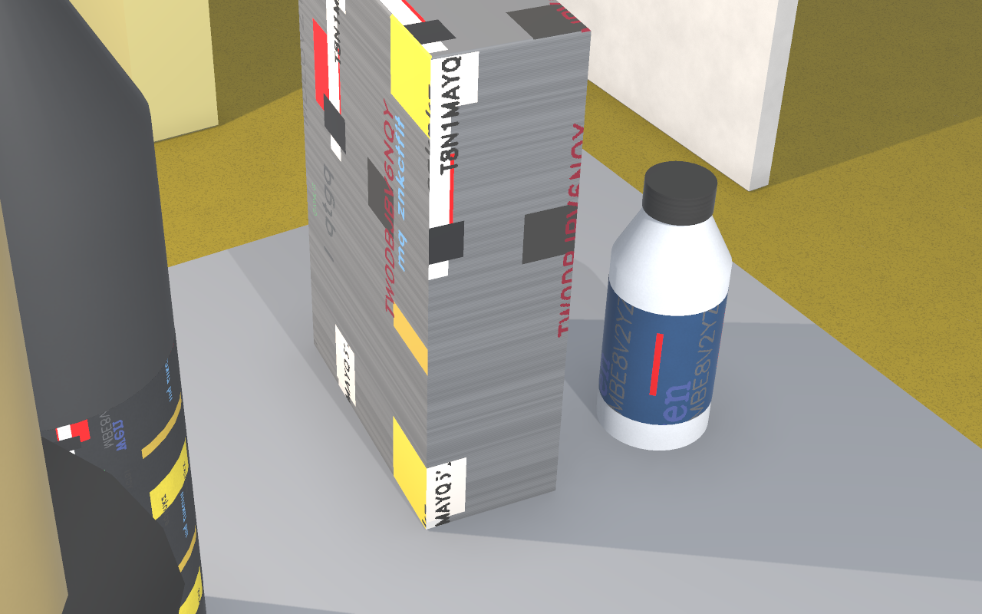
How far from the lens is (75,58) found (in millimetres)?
411

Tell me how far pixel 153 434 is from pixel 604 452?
25.8 centimetres

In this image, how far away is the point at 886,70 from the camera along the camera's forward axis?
234.9 centimetres

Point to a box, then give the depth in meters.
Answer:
[446, 233], 0.552 meters

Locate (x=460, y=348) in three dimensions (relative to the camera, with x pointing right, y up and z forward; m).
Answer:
(-0.012, -0.016, 0.586)

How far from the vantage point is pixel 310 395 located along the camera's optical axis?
70.5 cm

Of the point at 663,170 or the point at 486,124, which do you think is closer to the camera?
the point at 486,124

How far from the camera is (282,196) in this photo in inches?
78.65

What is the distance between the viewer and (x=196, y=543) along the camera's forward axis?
20.89 inches

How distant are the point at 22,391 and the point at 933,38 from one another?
2332 mm

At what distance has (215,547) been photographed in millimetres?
624

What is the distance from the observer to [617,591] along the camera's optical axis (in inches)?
24.07

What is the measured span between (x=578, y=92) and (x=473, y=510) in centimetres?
19.4

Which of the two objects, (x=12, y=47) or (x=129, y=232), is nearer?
(x=12, y=47)

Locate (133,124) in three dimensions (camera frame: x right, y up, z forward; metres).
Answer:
(-0.100, 0.051, 0.427)

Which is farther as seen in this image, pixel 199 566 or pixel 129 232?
pixel 199 566

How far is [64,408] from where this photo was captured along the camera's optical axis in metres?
0.443

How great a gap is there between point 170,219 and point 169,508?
1489 millimetres
